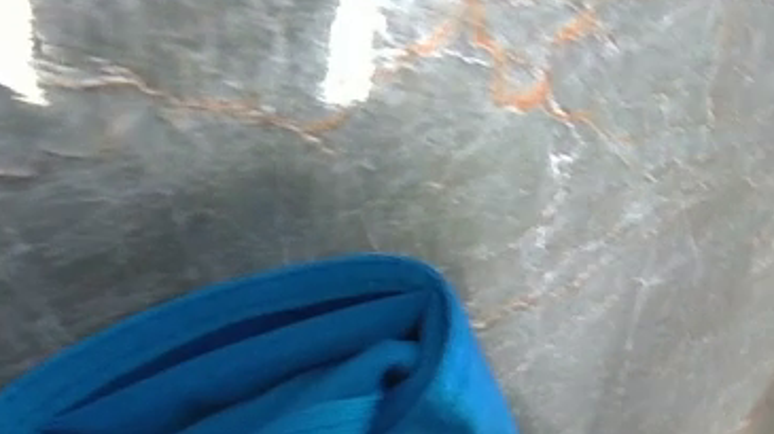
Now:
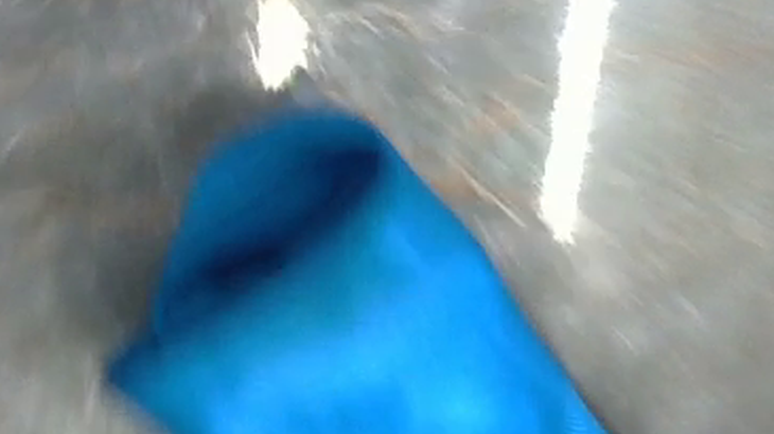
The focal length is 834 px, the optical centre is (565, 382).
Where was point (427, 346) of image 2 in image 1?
moved
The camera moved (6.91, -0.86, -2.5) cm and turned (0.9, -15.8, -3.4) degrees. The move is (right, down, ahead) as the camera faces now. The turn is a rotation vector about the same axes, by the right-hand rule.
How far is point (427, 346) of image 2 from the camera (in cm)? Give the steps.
In image 1: it moved, so can't triangulate
Depth by eye ≈ 19.1 cm
